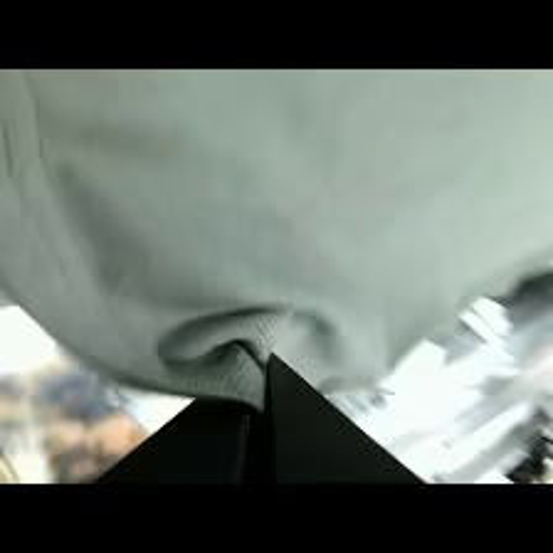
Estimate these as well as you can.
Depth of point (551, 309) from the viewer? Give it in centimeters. around 42.5cm
